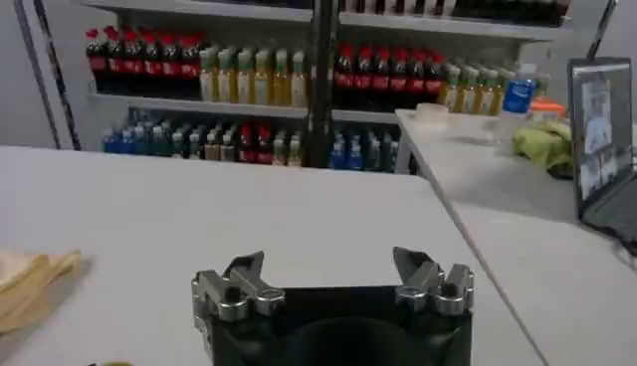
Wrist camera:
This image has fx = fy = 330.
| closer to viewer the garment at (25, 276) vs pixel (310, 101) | the garment at (25, 276) |
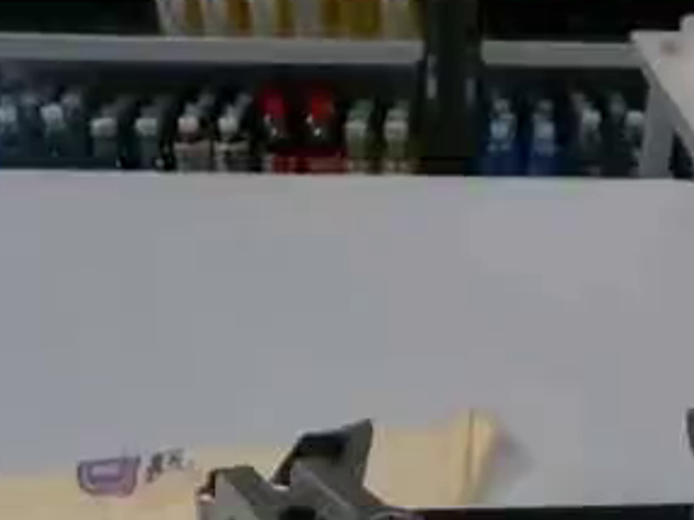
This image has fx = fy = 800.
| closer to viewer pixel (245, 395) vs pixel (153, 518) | pixel (153, 518) |
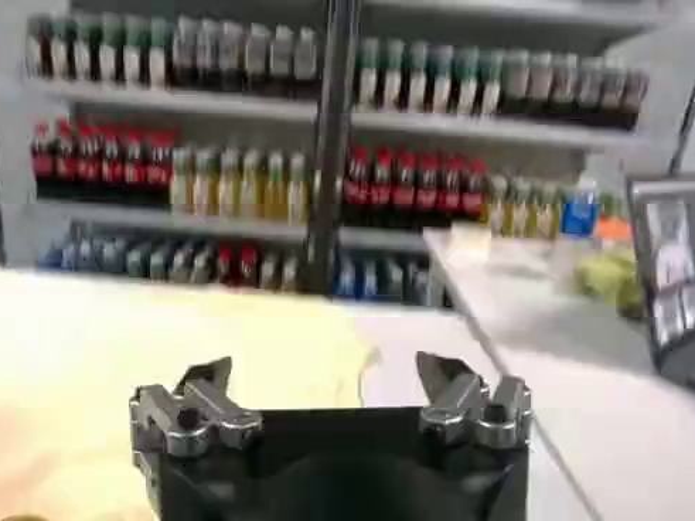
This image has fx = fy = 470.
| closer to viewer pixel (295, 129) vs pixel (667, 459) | pixel (667, 459) |
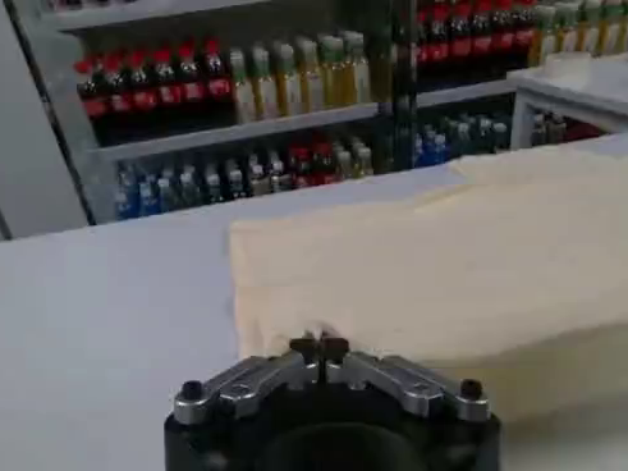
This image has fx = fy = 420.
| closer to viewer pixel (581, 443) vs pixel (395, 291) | pixel (581, 443) |
